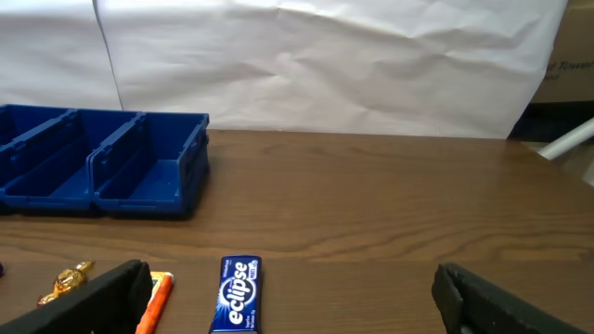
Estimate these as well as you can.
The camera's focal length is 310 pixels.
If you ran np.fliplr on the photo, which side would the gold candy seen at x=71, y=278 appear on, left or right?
right
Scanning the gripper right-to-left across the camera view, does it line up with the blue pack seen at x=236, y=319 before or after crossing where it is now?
after
